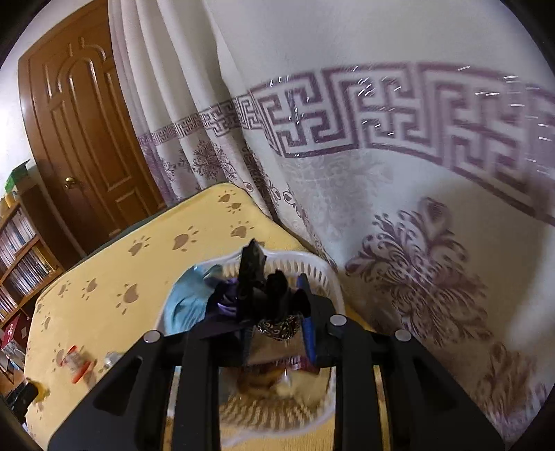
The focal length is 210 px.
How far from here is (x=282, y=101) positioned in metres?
0.106

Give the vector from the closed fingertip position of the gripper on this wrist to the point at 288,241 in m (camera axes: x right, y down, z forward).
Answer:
(0.019, -0.015, 0.186)

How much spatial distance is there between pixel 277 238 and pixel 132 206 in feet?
3.943

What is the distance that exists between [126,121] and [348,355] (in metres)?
1.360

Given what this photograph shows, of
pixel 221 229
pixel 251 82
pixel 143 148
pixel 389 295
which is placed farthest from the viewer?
pixel 143 148

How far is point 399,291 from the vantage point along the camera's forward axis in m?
0.164

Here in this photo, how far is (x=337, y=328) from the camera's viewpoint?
0.075m

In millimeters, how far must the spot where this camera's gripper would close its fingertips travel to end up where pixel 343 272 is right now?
70

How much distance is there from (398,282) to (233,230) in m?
0.289

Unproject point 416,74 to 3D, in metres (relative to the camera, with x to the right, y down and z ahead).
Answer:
(0.064, -0.068, 0.061)

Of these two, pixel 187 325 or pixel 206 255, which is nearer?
pixel 187 325

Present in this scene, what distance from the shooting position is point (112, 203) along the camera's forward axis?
103.6 cm

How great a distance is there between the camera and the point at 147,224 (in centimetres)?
47.4

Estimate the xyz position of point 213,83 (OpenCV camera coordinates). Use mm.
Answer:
(-91, -210, 252)

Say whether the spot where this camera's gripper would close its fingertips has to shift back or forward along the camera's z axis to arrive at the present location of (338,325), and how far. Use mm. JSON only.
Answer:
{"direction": "back", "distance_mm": 54}

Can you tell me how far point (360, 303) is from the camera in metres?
0.199

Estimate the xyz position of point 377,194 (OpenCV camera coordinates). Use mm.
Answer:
(66, -22, 127)

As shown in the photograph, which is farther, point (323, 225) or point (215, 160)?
point (215, 160)

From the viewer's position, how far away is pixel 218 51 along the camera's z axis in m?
0.225

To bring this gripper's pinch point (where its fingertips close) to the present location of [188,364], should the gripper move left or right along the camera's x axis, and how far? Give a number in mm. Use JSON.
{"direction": "left", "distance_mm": 29}

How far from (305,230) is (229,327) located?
235 mm

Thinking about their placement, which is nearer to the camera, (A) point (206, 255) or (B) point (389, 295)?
(B) point (389, 295)

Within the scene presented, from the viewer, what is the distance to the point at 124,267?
0.364m

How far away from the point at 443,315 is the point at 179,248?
402 millimetres

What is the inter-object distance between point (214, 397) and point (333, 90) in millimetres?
142

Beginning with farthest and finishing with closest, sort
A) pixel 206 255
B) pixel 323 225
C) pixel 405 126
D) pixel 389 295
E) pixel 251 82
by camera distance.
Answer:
pixel 206 255 > pixel 389 295 > pixel 323 225 > pixel 251 82 > pixel 405 126

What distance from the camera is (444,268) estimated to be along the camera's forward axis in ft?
0.327
